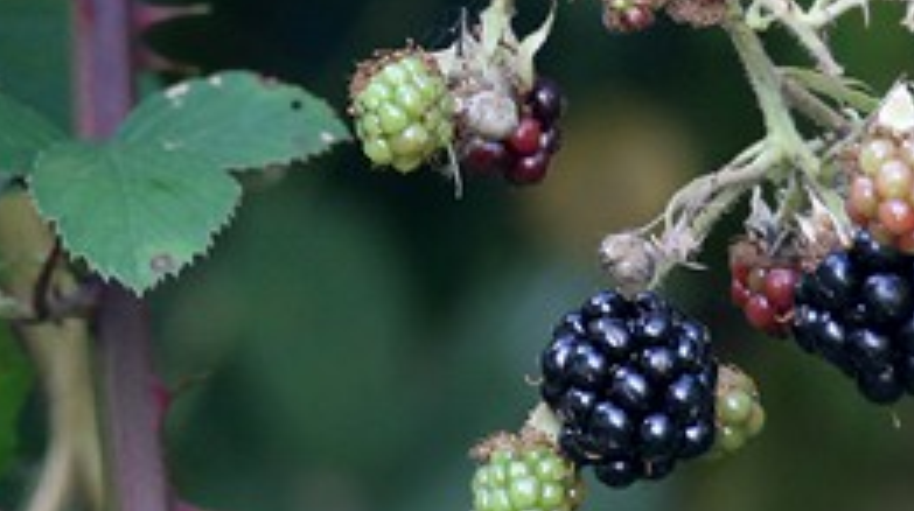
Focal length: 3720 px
Teleop here, how wide is the ripe black blackberry at (632, 386) so I can set the jaws? Reply in plain English.

1.8 cm wide.

Depth of the ripe black blackberry at (632, 386) from the viewer? Reply in plain English.

35.5 cm from the camera.

What is the distance between the ripe black blackberry at (632, 386) and the bramble stem at (113, 299), measured point to point? Reply in plain English.

About 6.7 cm apart.

